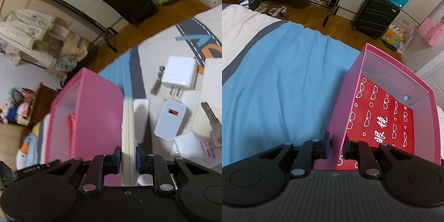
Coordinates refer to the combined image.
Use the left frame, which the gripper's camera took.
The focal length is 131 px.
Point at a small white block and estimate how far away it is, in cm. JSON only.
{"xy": [140, 119], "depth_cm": 24.2}
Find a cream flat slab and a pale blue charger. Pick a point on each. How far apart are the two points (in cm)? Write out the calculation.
Cream flat slab: at (128, 125), depth ≈ 15.0 cm
Pale blue charger: at (170, 119), depth ≈ 15.6 cm
Gap in the image plane ≈ 5.3 cm
Depth gap = 15.6 − 15.0 = 0.6 cm
Straight-line distance = √(gap in the image plane² + depth gap²) = √(5.3² + 0.6²) = 5.3 cm
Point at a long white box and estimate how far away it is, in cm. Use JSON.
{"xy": [216, 91], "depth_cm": 13.4}
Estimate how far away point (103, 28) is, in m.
1.213
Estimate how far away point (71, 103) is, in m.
0.345
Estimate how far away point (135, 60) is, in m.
0.312
